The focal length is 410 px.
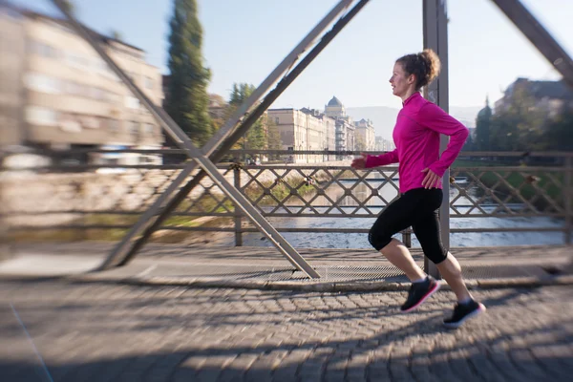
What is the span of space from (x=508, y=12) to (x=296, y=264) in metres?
2.72

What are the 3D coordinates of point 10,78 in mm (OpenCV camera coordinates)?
(-1739, -708, 2586)

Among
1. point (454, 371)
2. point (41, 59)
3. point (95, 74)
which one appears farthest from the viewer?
point (95, 74)

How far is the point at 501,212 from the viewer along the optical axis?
5305 millimetres

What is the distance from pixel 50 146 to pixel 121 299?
131cm

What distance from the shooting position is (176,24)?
4527mm

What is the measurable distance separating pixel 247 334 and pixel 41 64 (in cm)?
235

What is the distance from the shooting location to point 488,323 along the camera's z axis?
271 centimetres

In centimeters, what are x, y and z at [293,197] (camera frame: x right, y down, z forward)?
(9, 8, 541)

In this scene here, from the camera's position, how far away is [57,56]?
10.6ft

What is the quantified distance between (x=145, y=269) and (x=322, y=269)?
1.74 m

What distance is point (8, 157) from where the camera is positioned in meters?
2.69

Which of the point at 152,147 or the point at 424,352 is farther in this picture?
the point at 152,147

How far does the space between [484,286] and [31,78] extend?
3827mm

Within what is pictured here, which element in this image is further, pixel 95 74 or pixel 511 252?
pixel 511 252

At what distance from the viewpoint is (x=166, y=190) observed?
3615 millimetres

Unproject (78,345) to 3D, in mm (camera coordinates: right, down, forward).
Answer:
(-1227, 911, 2420)

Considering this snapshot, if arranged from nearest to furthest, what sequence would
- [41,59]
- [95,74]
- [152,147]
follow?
[41,59], [95,74], [152,147]

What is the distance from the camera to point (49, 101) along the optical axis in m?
3.00

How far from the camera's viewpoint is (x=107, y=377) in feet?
6.68

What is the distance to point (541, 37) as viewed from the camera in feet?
10.4

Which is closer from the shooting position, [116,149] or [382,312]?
[382,312]

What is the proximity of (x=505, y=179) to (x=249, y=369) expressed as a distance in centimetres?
454
